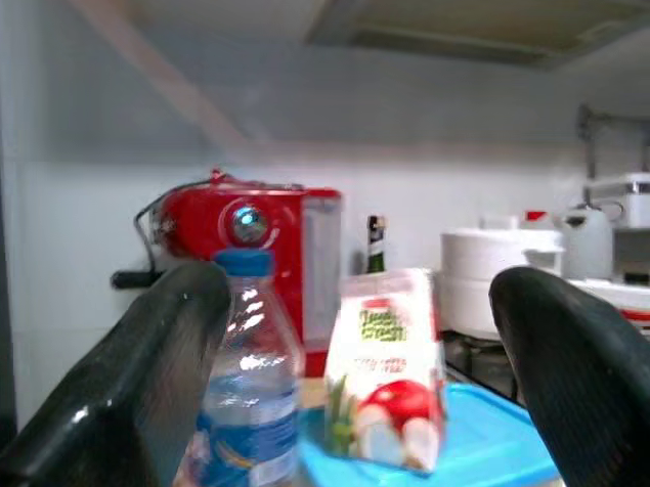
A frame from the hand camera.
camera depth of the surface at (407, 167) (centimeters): 83.1
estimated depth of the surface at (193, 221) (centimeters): 51.0
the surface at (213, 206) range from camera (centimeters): 51.6
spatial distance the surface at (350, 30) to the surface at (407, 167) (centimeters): 27.3
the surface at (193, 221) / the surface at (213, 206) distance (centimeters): 3.0
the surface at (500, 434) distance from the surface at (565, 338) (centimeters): 25.2
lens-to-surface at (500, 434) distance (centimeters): 28.2
